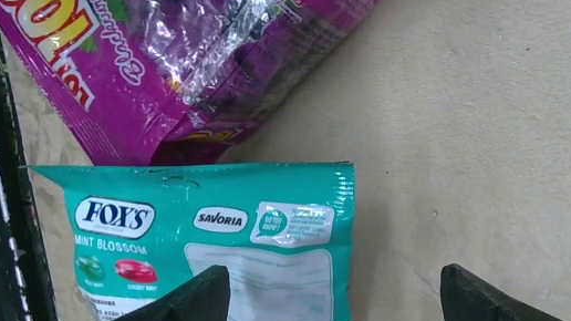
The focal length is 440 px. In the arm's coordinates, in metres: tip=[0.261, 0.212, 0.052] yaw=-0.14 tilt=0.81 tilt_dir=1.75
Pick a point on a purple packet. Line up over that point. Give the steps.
Purple packet: pixel (197, 33)
Spot straight below the gripper: (340, 268)
Offset right in the image: about -0.040 m
Offset up in the image: about 0.079 m
Image right, in the arm's axes = (cos(yaw), sin(yaw)) = (cos(-0.14), sin(-0.14)) = (0.990, -0.140)
Image up, in the arm's axes = (-sin(yaw), cos(yaw)) = (0.140, 0.990)
Move = offset right * image right + offset up * image up = -0.040 * (0.990, -0.140) + 0.079 * (0.140, 0.990) = (-0.029, 0.084) m
Goal = tip + move = (0.261, 0.212) + (-0.029, 0.084) = (0.232, 0.296) m
Length of the move = sqrt((-0.029)^2 + 0.084^2) = 0.089 m
Lined up before the move (within 0.02 m)? 0.089 >= 0.02, so no
